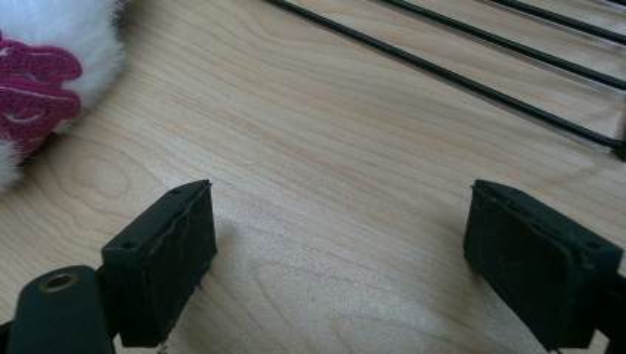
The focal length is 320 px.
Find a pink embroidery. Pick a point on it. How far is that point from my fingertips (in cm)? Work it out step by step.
Where the fingertips would meet: at (337, 195), depth: about 11.2 cm
Pink embroidery: at (37, 103), depth: about 11.1 cm
Forward = object depth - fingertip depth = 11.1 - 11.2 = -0.1 cm
Right of the fingertips: about -10.4 cm
Down from the fingertips: about -3.2 cm
Straight-line distance = sqrt(forward^2 + right^2 + down^2) = sqrt((-0.1)^2 + (-10.4)^2 + (-3.2)^2) = 10.9 cm
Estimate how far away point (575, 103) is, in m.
0.128
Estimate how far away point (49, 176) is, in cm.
11.3
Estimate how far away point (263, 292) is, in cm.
9.4
